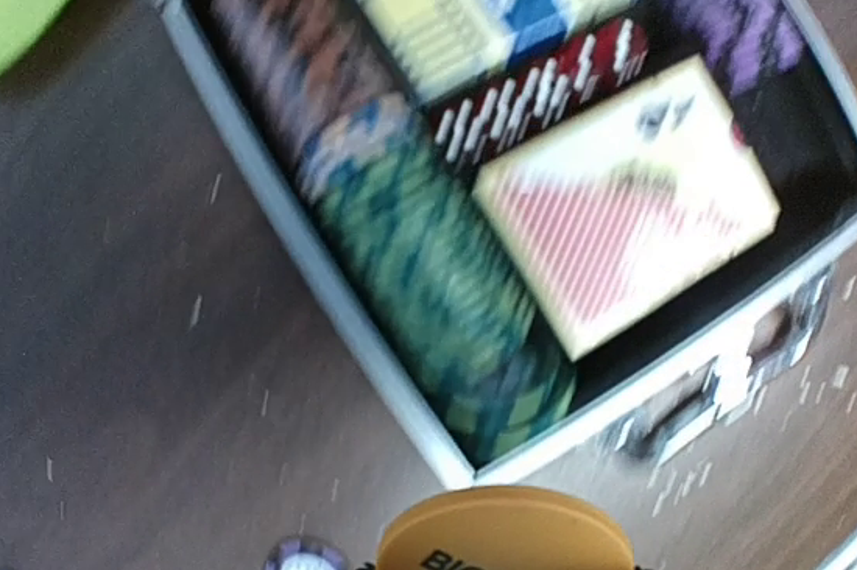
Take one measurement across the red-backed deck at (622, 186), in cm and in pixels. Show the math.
Physical size ≈ 6.8 cm
Opposite edges: (580, 114), (683, 290)
Size in pixels = √((683 - 580)² + (290 - 114)²) = 204 px
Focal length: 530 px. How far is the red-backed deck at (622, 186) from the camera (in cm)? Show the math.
Depth = focal length · physical size / size in pixels = 530 · 6.8 / 204 = 17.7 cm
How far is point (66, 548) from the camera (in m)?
0.185
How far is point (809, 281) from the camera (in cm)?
18.3
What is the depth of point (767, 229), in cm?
17.0
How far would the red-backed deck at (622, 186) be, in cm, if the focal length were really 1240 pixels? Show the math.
Depth = focal length · physical size / size in pixels = 1240 · 6.8 / 204 = 41.3 cm
